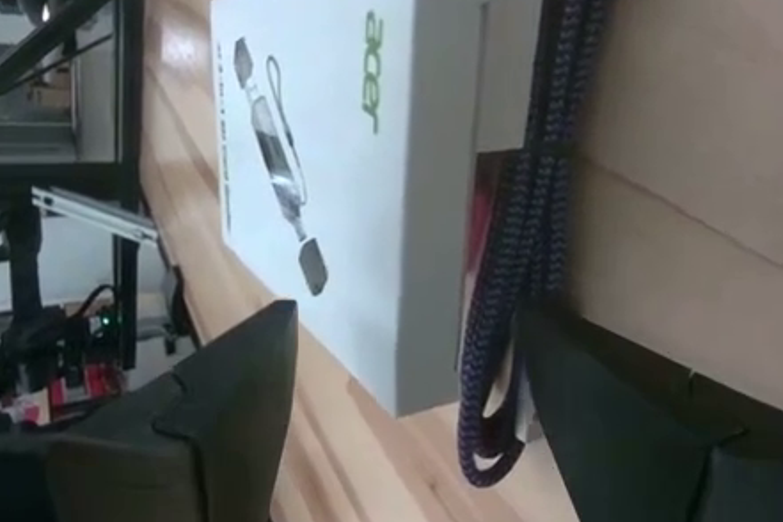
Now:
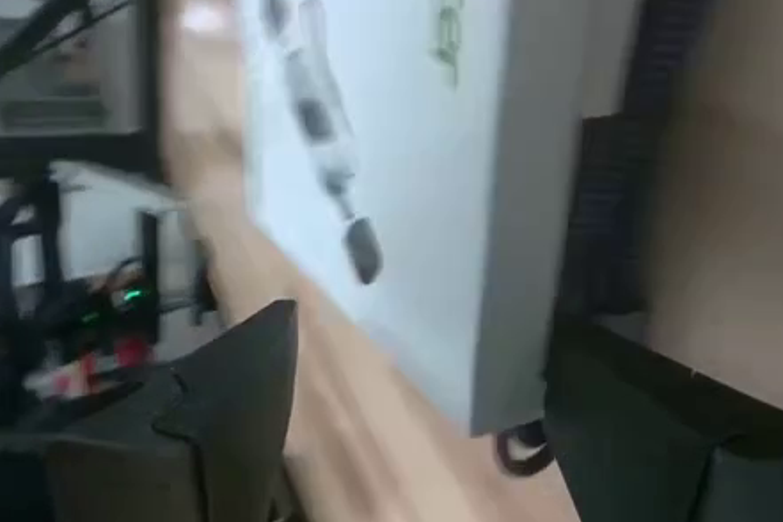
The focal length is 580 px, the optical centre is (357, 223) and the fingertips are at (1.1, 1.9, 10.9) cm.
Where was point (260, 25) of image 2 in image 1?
[230, 72]
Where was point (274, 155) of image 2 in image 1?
[240, 185]
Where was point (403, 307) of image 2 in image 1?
[349, 313]
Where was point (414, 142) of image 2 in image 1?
[356, 176]
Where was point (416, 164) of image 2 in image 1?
[358, 193]
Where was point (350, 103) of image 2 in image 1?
[299, 146]
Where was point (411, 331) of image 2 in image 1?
[355, 334]
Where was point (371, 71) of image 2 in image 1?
[317, 121]
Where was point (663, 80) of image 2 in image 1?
[562, 120]
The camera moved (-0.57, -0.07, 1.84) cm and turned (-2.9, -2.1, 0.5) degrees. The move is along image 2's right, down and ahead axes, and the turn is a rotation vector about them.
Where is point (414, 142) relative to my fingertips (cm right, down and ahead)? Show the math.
Same point in image 1: (356, 176)
Lens distortion: small
Corrected for the turn = (356, 176) rotated by (2.9, 2.1, -0.5) degrees = (377, 146)
Parallax in x = 377 - 414 = -37 px
Pixels from centre = 377 - 357 = 20 px
Depth = (focal length × move right - pixels from centre × move ahead) / parallax = (580 × (-0.57) - 20 × 1.84) / (-37) = (-330.6 - 36.8) / (-37) = -367.4 / (-37) = 9.9 cm
Right of the camera = (x - centre x) × depth / focal length = (414 - 357) × 9.9 / 580 = 1.0 cm
Down from the camera = (y - centre y) × depth / focal length = (142 - 223) × 9.9 / 580 = -1.4 cm
From the fingertips = (right, down, depth) - fingertips = (1.0, -1.4, 9.9) - (1.1, 1.9, 10.9) = (-0.1, -3.3, -1.0) cm
Is that point where the fingertips would close? no
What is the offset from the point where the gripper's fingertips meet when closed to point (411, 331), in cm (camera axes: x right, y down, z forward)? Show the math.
Same point in image 1: (355, 334)
Lens distortion: small
Corrected for the turn = (355, 334) rotated by (2.9, 2.1, -0.5) degrees = (377, 304)
Parallax in x = 377 - 411 = -34 px
Pixels from centre = 377 - 357 = 20 px
Depth = (focal length × move right - pixels from centre × move ahead) / parallax = (580 × (-0.57) - 20 × 1.84) / (-34) = (-330.6 - 36.8) / (-34) = -367.4 / (-34) = 10.8 cm
Right of the camera = (x - centre x) × depth / focal length = (411 - 357) × 10.8 / 580 = 1.0 cm
Down from the camera = (y - centre y) × depth / focal length = (331 - 223) × 10.8 / 580 = 2.0 cm
From the fingertips = (right, down, depth) - fingertips = (1.0, 2.0, 10.8) - (1.1, 1.9, 10.9) = (-0.1, 0.1, -0.1) cm
Is that point where the fingertips would close? yes
